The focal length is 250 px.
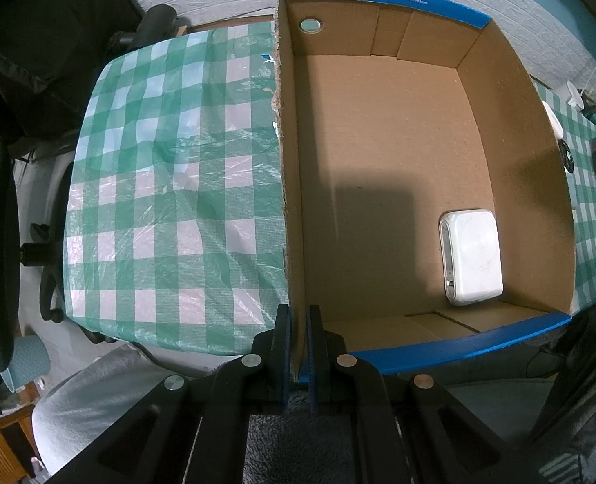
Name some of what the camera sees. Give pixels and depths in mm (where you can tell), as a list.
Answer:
- checked tablecloth (155, 175): 239 mm
- cardboard box (290, 175)
- white power bank (472, 257): 187 mm

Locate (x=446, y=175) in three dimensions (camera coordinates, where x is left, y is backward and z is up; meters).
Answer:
(-0.153, -0.220, 0.069)

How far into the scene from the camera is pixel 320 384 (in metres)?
0.07

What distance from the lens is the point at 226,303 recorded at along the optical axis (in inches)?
8.81

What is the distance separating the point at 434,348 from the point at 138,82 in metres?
0.42

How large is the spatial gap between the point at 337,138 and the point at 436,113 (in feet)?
0.41

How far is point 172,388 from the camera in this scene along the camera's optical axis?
6.0cm

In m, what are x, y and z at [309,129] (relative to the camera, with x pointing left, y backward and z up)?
(-0.011, -0.229, 0.111)

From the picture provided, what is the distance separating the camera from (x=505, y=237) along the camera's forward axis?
0.660 feet

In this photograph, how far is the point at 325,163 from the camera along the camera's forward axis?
226 millimetres

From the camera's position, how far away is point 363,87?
230mm

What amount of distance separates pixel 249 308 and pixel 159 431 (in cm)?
17.9

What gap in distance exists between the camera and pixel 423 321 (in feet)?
0.61

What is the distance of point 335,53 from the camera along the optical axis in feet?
0.76

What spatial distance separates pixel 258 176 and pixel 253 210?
3.4 centimetres
